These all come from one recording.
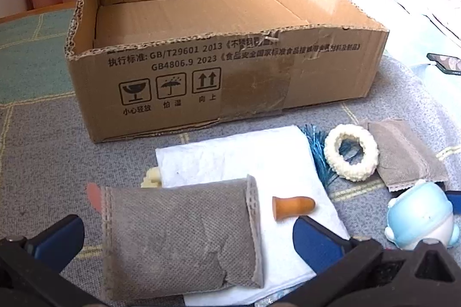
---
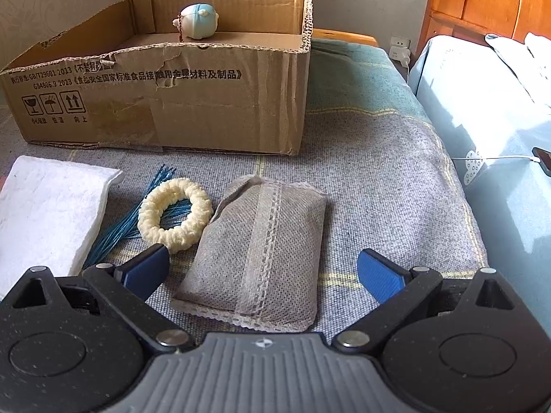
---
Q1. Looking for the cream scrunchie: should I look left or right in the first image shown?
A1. right

